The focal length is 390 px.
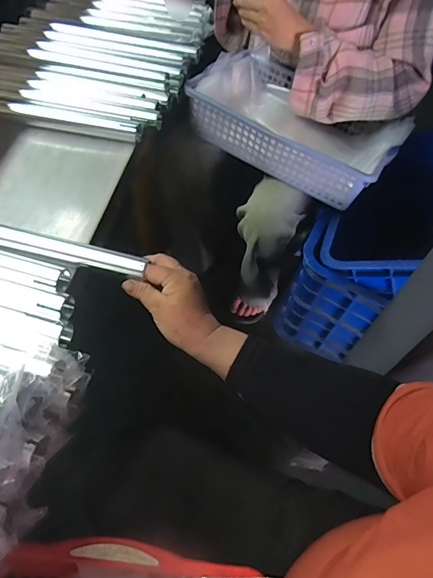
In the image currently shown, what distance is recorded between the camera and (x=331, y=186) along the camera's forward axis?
664mm

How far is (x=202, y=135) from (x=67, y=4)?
0.450 meters

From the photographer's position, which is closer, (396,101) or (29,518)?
(29,518)

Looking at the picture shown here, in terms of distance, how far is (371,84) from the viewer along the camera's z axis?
66.3 centimetres

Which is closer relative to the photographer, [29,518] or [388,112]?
[29,518]

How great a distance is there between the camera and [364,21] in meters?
0.672

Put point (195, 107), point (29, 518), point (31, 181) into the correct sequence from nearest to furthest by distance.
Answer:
point (29, 518), point (31, 181), point (195, 107)

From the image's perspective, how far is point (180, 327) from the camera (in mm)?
404

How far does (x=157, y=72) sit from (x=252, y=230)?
304 mm

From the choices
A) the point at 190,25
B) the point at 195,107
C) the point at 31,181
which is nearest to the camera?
the point at 31,181

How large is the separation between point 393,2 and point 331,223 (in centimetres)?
36.0

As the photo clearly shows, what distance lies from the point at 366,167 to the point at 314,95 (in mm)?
157

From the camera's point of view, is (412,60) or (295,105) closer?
(412,60)

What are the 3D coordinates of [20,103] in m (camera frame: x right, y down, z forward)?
(-0.308, -0.292, 0.612)

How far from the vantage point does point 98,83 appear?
64.0cm

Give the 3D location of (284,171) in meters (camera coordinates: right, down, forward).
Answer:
(0.120, -0.206, 0.684)

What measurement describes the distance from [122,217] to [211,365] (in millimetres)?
445

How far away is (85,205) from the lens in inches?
20.54

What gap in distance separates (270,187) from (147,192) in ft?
0.776

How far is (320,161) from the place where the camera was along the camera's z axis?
0.638m

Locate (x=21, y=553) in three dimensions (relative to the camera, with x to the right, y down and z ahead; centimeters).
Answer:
(-15.3, 20.8, 30.6)

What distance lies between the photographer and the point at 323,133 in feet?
2.501

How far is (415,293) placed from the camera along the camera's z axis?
0.400 metres
